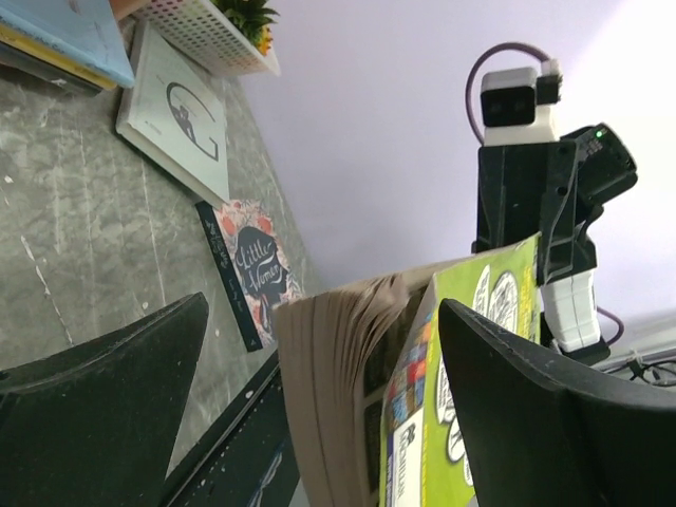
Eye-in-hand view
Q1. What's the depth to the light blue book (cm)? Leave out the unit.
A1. 29.1

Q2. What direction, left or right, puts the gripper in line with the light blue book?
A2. left

